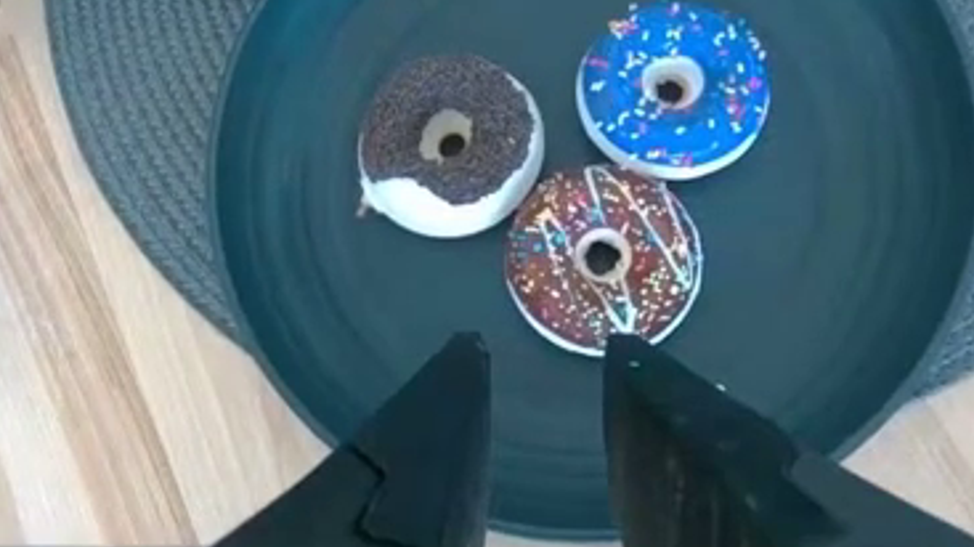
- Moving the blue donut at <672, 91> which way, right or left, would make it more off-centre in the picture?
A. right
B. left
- A. right
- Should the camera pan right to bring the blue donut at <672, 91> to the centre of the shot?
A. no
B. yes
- B. yes
